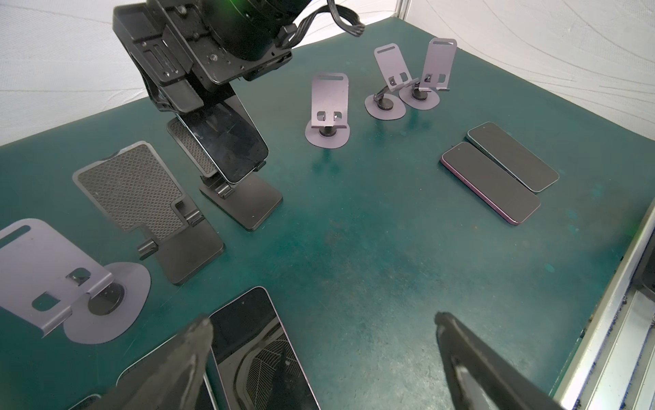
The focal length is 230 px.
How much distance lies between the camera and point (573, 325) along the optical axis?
267 mm

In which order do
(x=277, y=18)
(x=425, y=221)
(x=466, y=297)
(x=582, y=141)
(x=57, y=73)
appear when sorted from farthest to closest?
(x=582, y=141)
(x=57, y=73)
(x=425, y=221)
(x=466, y=297)
(x=277, y=18)

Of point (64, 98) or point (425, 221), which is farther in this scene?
point (64, 98)

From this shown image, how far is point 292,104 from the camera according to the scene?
47.1 centimetres

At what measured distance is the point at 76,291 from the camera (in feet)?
0.702

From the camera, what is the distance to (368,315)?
26.6 centimetres

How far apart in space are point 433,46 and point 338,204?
325 millimetres

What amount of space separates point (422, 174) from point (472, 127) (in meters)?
0.172

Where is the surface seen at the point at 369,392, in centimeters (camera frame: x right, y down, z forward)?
(4.6, 18.3, 22.9)

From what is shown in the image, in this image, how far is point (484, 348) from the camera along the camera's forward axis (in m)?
0.072

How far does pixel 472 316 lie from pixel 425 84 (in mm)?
381

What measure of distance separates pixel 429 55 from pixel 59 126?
69.0 cm

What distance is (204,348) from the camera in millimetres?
89

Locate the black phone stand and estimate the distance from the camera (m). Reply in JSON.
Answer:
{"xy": [245, 202], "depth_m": 0.333}

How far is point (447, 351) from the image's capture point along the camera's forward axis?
0.089m

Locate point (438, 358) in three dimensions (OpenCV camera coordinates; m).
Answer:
(0.124, 0.162, 0.246)

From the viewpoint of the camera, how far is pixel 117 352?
24.0cm

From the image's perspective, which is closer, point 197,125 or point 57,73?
point 197,125
